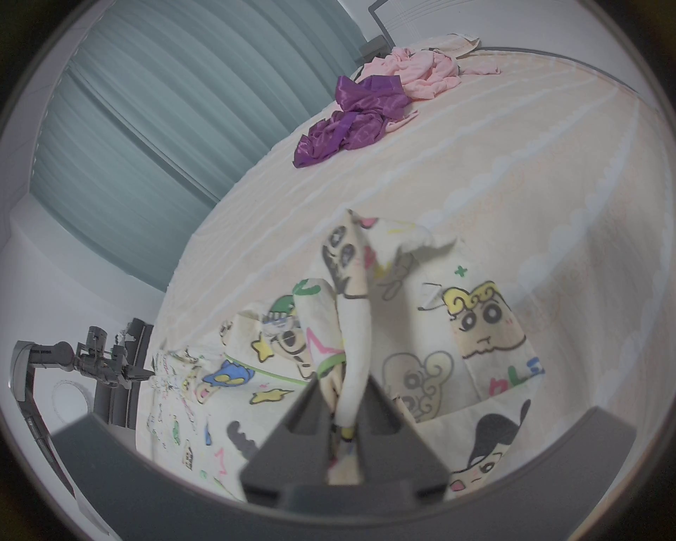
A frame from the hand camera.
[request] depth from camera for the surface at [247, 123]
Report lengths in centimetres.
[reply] Somewhere near 101.5 centimetres.
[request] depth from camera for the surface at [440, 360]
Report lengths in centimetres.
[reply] Somewhere near 7.7 centimetres.
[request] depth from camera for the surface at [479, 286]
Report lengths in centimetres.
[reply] Somewhere near 8.0 centimetres.
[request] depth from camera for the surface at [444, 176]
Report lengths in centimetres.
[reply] Somewhere near 13.6 centimetres.
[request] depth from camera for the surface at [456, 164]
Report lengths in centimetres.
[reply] Somewhere near 13.5 centimetres.
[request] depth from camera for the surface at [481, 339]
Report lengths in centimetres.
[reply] Somewhere near 6.5 centimetres.
